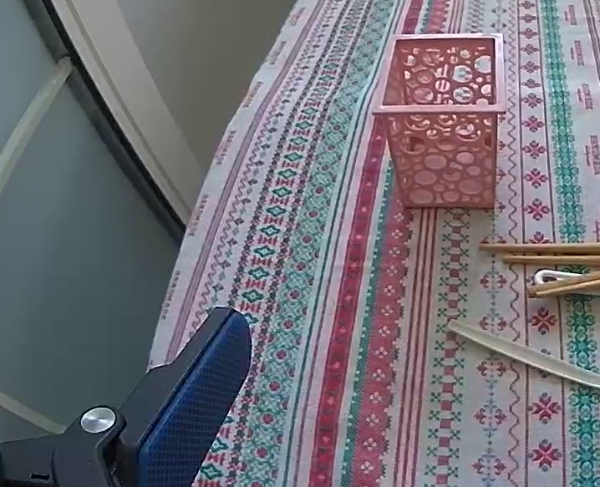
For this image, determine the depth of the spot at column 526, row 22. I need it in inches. 18.1
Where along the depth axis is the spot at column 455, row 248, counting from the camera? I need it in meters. 0.338
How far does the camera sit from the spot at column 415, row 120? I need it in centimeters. 28.9
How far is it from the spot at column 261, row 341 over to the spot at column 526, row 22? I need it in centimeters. 40.9
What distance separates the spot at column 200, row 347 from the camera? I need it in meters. 0.101
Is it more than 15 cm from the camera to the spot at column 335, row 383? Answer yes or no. Yes
